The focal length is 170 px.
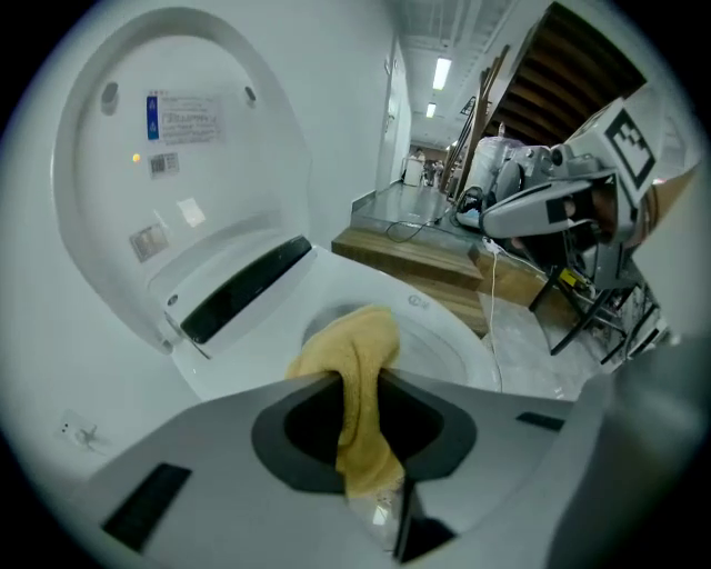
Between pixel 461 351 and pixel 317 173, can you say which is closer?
pixel 461 351

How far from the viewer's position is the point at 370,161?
1.371 metres

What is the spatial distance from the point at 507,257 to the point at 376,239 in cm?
98.4

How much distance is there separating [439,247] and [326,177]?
0.913 metres

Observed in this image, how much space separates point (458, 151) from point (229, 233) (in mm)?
4212

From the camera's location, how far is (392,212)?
4.693 feet

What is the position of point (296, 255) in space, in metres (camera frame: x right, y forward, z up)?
(-0.122, 0.327, 0.063)

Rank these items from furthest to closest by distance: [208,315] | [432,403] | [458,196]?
[458,196] → [208,315] → [432,403]

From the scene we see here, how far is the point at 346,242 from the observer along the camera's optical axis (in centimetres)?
108.8

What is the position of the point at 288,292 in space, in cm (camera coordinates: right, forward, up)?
(-12.3, 29.1, -1.3)

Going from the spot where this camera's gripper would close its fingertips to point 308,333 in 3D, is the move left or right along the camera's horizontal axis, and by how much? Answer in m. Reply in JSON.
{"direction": "left", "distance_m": 0.093}

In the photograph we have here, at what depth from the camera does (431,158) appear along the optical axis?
12.149 ft

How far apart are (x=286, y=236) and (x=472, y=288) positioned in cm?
109.0

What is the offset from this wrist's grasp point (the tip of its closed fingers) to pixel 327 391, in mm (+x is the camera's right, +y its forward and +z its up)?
(-23, -30, -3)

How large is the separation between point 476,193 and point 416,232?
1.067 m

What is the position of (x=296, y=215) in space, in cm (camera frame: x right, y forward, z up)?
(-14.5, 37.4, 17.2)

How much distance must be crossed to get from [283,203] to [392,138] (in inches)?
100.85

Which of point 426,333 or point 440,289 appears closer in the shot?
point 426,333

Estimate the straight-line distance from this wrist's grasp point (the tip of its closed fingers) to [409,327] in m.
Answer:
0.263

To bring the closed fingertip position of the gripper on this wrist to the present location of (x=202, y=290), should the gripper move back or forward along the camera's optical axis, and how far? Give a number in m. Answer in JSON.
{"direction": "forward", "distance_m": 0.082}

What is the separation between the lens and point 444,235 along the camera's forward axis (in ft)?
3.744

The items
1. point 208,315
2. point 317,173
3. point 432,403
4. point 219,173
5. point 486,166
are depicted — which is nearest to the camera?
point 432,403

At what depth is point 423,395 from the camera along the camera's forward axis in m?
0.069

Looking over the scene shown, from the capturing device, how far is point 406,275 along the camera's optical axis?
1.021 m

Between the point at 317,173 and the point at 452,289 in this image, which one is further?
the point at 452,289

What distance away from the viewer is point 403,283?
1.224 feet

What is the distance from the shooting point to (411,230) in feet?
3.924
